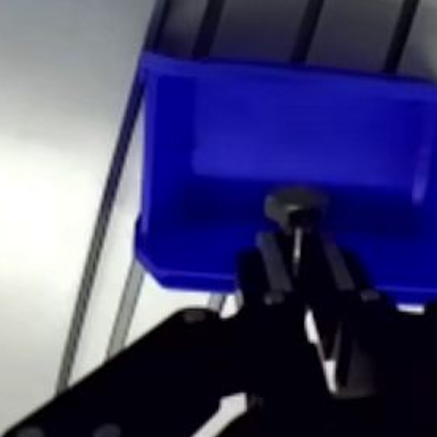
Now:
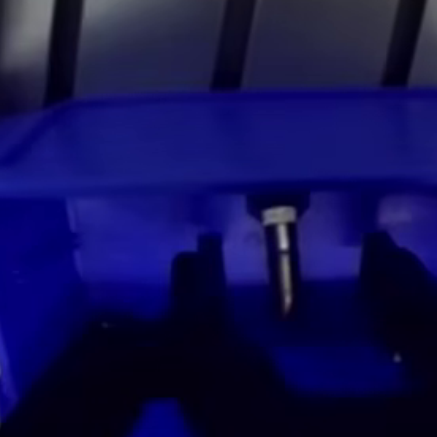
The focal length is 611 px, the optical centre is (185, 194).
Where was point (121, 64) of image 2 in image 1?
[241, 42]
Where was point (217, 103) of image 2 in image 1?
[297, 67]
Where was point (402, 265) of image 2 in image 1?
on the gripper
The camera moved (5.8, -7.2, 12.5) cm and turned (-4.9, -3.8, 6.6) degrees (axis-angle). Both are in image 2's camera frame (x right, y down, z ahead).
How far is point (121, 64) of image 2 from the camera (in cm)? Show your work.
In image 1: (241, 42)
Lens distortion: too large to triangulate
Depth by eye ≈ 17.8 cm
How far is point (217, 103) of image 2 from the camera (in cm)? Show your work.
In image 1: (297, 67)
Lens distortion: small
With the camera's turn undone = (297, 67) rotated by (4.9, 3.8, -6.6) degrees = (323, -6)
Disparity in y = -6 - 103 = -109 px
Pixels from centre = -6 - 194 = -200 px
Depth = (focal length × move down - pixels from centre × move ahead) / disparity = (611 × (-7.2) - (-200) × 12.5) / (-109) = (-4399.2 - (-2500)) / (-109) = -1899.2 / (-109) = 17.4 cm
